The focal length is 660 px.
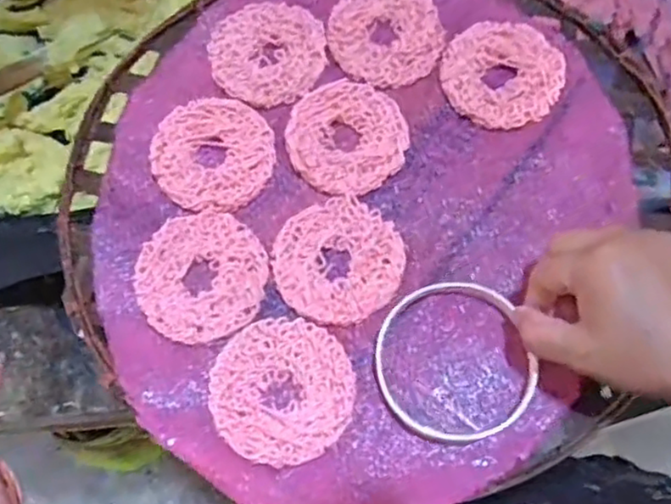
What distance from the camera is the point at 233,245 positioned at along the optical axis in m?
0.402

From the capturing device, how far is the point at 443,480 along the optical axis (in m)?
0.350

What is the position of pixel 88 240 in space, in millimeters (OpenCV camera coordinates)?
(-155, -7, 411)

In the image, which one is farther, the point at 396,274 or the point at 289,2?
the point at 289,2

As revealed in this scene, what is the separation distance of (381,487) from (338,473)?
24 millimetres

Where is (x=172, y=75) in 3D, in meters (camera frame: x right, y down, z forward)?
(-0.114, -0.123, 0.454)

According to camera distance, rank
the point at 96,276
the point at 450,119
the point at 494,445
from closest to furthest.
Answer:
the point at 494,445 → the point at 96,276 → the point at 450,119

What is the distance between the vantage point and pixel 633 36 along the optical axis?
69.5 cm

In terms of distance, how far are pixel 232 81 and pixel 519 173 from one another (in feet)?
0.658

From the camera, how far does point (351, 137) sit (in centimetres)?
43.4

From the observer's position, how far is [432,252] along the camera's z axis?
408 mm

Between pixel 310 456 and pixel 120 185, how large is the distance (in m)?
0.209

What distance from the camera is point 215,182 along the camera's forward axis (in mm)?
420

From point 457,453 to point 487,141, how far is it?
199 mm

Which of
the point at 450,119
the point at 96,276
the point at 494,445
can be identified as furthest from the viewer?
the point at 450,119

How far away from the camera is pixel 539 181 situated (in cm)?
42.2

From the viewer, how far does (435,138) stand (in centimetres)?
43.5

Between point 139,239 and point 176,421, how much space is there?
11.7cm

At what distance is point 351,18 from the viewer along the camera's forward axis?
460mm

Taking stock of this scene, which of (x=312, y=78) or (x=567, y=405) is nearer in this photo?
(x=567, y=405)

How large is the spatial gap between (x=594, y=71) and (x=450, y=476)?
287 millimetres

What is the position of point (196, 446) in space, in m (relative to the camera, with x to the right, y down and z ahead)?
(-0.075, 0.105, 0.358)

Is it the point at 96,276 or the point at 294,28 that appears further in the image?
the point at 294,28
